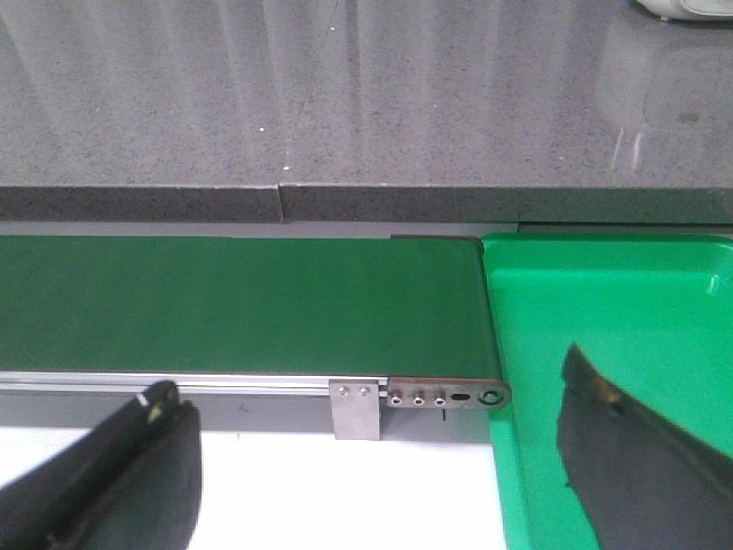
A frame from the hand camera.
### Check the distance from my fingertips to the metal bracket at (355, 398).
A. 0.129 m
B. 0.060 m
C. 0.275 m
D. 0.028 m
C

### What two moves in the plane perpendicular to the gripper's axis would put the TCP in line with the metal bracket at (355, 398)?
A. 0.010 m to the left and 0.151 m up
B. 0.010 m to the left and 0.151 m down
B

